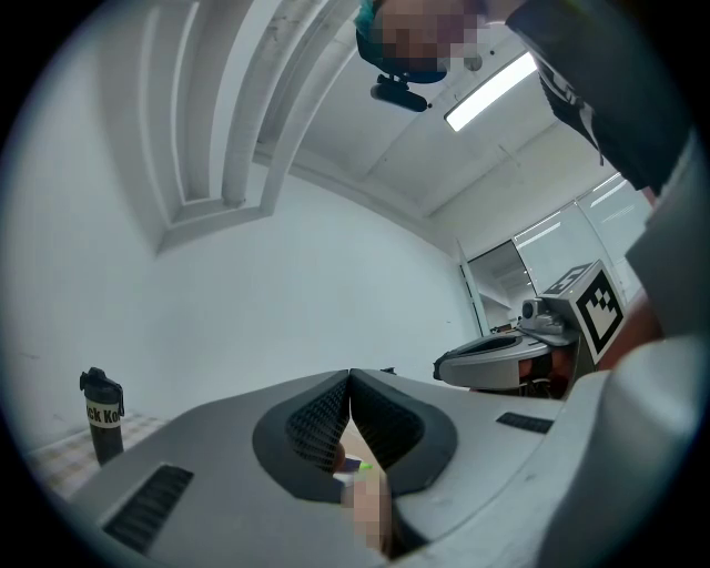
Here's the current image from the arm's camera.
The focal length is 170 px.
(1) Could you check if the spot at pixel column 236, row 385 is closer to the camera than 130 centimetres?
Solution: yes
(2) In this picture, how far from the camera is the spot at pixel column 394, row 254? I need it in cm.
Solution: 149 centimetres
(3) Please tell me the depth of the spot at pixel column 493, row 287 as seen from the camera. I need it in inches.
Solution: 85 inches
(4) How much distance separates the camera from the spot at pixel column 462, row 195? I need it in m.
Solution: 2.14 metres
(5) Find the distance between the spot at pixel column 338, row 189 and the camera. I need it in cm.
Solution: 162 centimetres
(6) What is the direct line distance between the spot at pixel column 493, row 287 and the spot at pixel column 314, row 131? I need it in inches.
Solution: 126 inches
